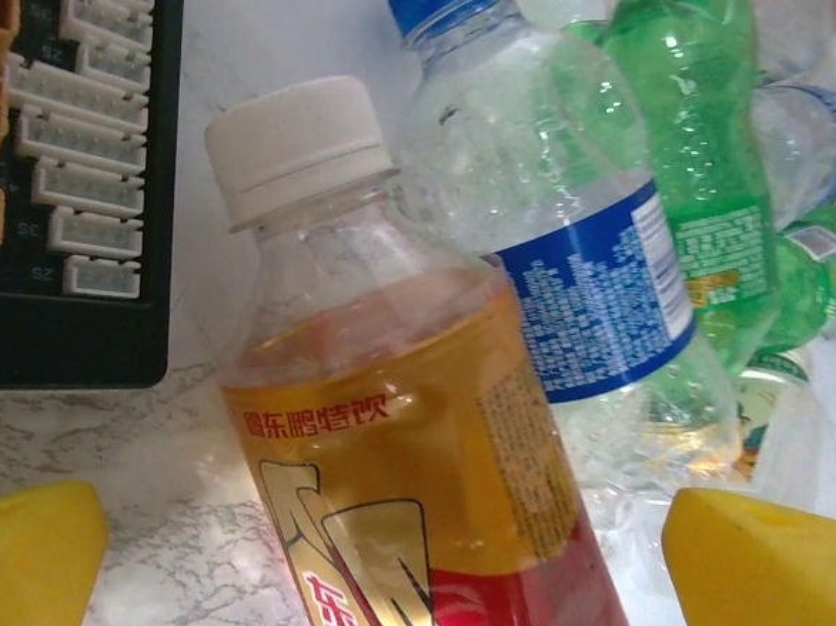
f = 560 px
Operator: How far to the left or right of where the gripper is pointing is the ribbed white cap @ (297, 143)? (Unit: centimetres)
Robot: My estimate is 1.4 cm to the left.
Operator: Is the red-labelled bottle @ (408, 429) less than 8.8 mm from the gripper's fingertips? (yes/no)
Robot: No.
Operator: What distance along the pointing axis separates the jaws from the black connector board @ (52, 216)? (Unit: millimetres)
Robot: Approx. 14 mm.
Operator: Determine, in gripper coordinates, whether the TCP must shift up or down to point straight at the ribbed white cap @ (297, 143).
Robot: For pointing at the ribbed white cap @ (297, 143), the required vertical shift in the gripper's own frame is up.
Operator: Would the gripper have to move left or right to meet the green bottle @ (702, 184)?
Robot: Right, I think.
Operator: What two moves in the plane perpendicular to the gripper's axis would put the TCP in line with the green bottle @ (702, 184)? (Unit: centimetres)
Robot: The in-plane displacement from the gripper axis to the green bottle @ (702, 184) amounts to 9.5 cm to the right and 3.1 cm up.
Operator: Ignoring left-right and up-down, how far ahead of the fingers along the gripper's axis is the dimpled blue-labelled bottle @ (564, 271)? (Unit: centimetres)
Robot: 5.1 cm forward.
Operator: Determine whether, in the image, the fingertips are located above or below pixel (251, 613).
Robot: The fingertips appear above pixel (251, 613) in the image.
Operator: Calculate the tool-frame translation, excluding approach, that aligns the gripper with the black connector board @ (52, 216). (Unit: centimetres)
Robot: It's 5.1 cm to the left and 4.7 cm up in the gripper's frame.
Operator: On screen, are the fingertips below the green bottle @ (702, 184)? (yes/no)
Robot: Yes.
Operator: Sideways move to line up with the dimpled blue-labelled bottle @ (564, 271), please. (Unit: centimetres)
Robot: Close to 4.1 cm to the right.
